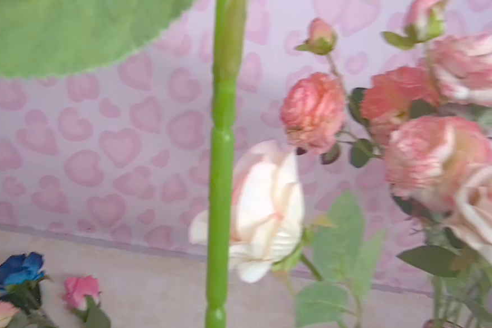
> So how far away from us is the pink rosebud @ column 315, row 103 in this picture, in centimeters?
The pink rosebud @ column 315, row 103 sits about 36 cm away.
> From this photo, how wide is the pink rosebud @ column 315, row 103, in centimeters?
6 cm or so.
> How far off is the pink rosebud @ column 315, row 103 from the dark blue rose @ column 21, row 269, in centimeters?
Close to 47 cm.
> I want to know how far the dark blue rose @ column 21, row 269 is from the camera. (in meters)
Somewhere near 0.55 m.
